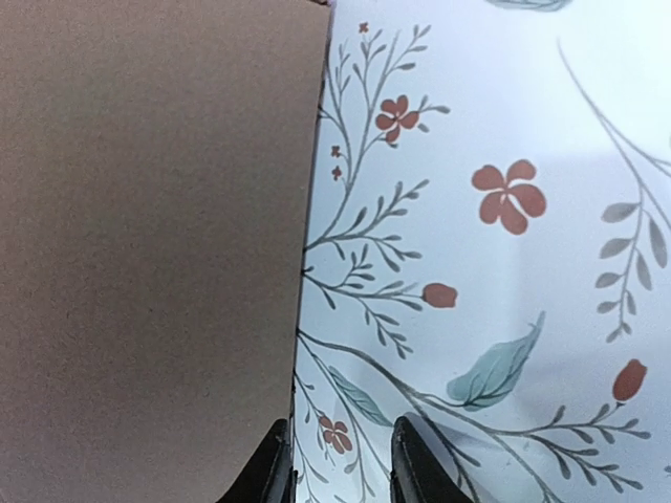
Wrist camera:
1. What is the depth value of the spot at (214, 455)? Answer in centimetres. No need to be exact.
Close to 11 cm.
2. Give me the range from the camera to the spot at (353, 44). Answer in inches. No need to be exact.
It's roughly 4 in from the lens.
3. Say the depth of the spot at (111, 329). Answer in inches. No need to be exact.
Maybe 3 in.
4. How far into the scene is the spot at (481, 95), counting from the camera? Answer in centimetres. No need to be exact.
It's roughly 7 cm from the lens.
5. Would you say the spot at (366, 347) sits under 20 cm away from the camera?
Yes.
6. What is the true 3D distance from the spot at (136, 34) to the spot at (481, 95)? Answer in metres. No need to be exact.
About 0.08 m apart.
